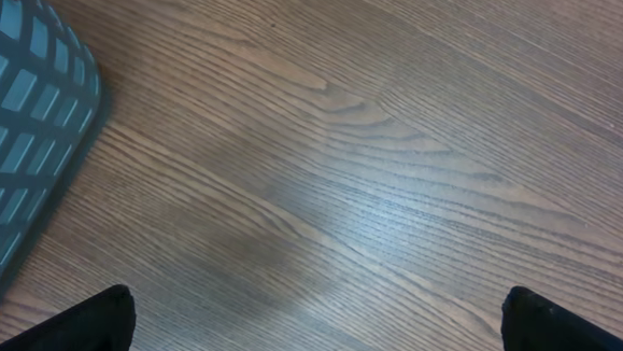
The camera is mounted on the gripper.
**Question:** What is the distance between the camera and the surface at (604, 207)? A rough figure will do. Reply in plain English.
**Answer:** From where the picture was taken, the surface at (604, 207) is about 13 in away.

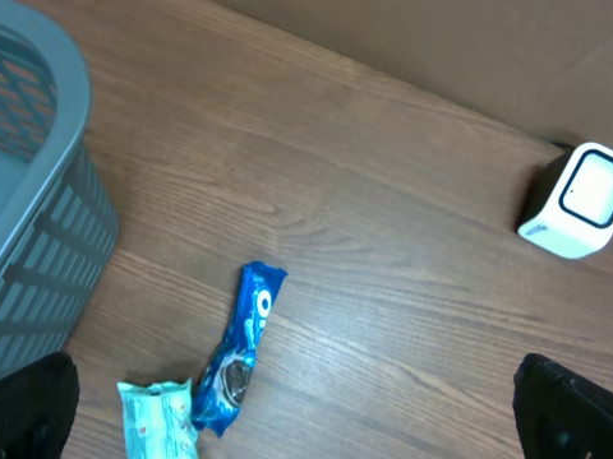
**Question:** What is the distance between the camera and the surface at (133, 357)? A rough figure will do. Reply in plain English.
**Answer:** From where the picture was taken, the surface at (133, 357) is about 17 in away.

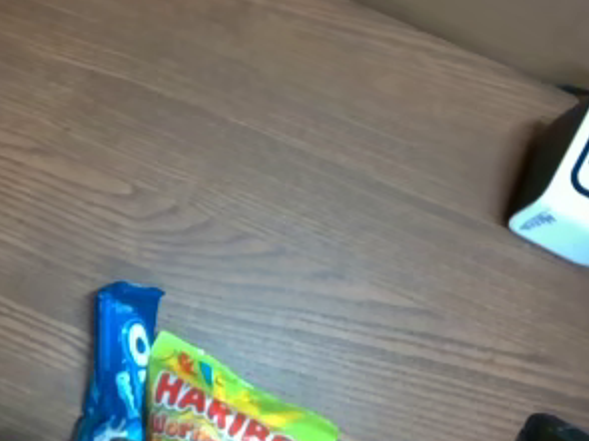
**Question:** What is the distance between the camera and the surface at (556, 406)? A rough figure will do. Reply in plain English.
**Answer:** From where the picture was taken, the surface at (556, 406) is about 23 in away.

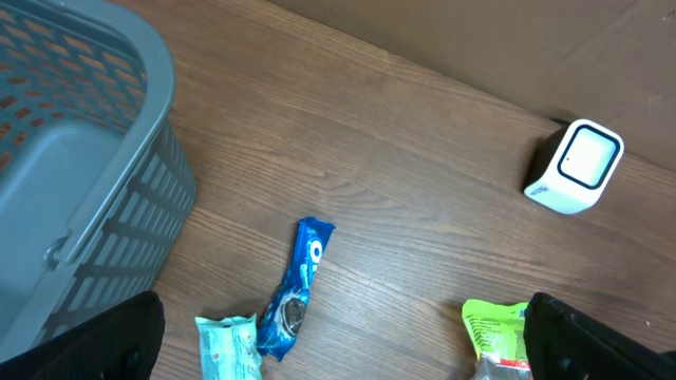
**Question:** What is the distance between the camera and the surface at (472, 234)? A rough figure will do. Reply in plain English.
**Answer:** From where the picture was taken, the surface at (472, 234) is about 21 in away.

